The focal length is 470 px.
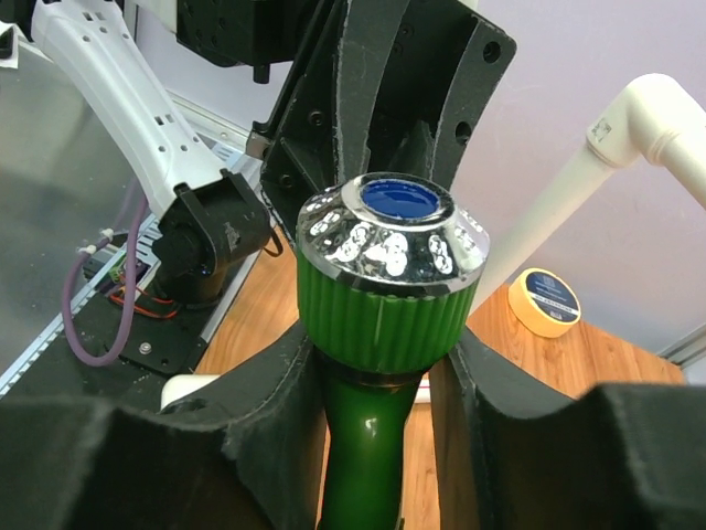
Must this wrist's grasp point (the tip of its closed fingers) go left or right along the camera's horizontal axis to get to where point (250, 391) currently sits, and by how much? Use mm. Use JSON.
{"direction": "left", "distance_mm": 21}

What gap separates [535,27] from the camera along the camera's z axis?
21.00 inches

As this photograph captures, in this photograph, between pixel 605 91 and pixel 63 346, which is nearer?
pixel 63 346

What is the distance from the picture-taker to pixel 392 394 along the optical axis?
0.102 metres

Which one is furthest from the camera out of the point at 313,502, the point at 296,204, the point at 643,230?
the point at 643,230

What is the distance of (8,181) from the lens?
51.7 cm

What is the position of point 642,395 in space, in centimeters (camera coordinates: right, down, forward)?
(2.2, 1.0, 3.4)

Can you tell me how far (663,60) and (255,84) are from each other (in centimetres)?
51.9

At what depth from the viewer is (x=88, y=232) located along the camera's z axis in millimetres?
513

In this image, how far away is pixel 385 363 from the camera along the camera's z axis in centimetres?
9.1

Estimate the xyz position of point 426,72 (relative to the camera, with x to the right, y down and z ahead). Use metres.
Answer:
(0.030, -0.078, 0.190)

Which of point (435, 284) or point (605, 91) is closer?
point (435, 284)

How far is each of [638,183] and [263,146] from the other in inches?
24.02

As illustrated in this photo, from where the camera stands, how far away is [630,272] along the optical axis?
2.383ft

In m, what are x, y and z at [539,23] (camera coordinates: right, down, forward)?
(0.217, -0.279, 0.530)

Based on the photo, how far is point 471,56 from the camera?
0.175 metres

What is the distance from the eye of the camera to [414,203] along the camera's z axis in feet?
0.290

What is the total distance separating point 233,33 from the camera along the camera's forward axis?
0.265 metres

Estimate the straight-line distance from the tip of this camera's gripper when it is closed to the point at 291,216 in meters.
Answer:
0.059

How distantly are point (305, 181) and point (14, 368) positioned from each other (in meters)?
0.355

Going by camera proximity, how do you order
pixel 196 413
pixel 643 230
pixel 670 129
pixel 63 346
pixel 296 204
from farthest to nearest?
pixel 643 230 > pixel 63 346 > pixel 670 129 > pixel 296 204 > pixel 196 413

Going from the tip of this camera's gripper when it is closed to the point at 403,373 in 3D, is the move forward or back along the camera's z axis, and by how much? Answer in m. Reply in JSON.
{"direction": "back", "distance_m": 0.053}

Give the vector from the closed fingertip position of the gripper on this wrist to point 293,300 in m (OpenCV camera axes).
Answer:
(-0.071, 0.025, 0.409)

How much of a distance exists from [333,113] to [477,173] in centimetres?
55.0

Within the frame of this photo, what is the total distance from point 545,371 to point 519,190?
0.260 m

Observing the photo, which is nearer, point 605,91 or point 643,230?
point 605,91

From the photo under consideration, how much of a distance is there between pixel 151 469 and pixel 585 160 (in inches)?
11.37
